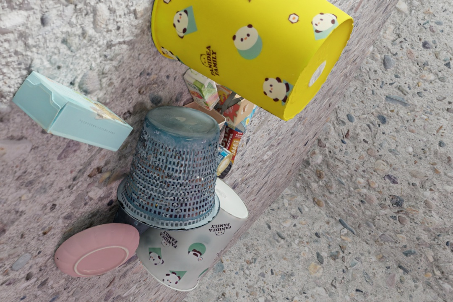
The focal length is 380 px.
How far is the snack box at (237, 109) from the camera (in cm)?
96.5
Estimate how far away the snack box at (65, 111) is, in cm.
55.8
